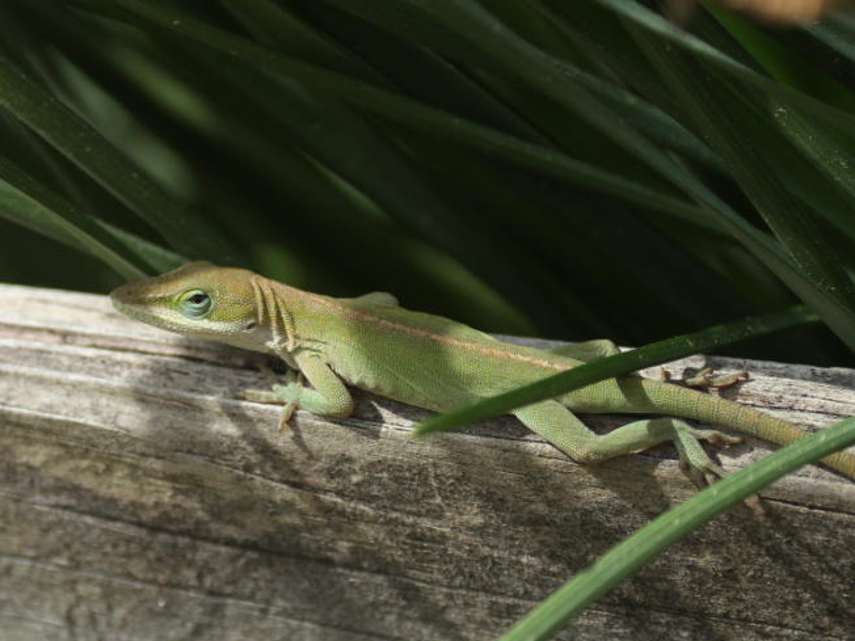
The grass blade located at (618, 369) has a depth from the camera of 163 mm.
